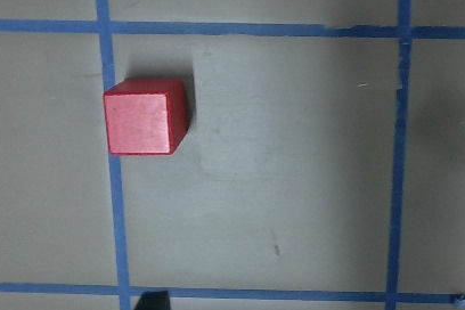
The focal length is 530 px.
left-right and up-down from the gripper axis to the red block: Left by 0.116 m / up by 0.032 m
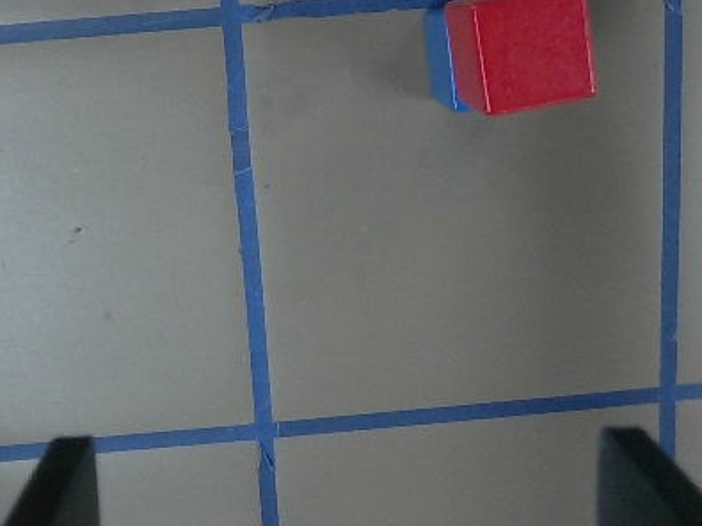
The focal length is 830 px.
left-right and up-down from the gripper axis to the blue block at [441, 71]: Right by 0.068 m / up by 0.070 m
